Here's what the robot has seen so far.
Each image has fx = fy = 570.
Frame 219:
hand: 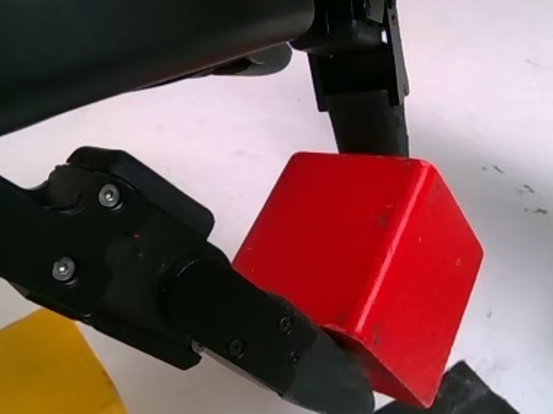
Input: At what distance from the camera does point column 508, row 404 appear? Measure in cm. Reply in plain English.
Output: 21.1 cm, roughly.
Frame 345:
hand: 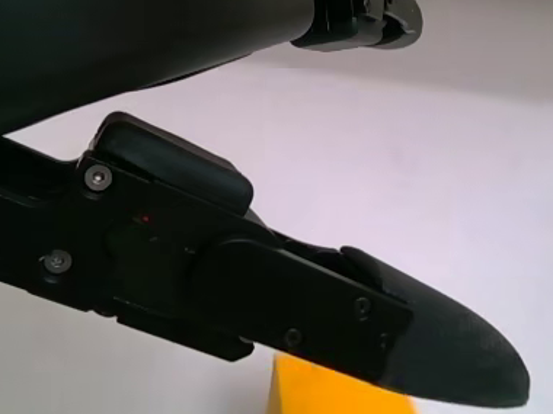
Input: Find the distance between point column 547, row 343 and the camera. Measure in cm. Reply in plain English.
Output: It's about 30.1 cm away.
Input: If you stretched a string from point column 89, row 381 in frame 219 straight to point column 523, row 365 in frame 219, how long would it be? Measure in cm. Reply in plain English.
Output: About 16.1 cm.
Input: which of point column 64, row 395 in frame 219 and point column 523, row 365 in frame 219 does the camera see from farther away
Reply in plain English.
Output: Point column 523, row 365 in frame 219 lies farther out.
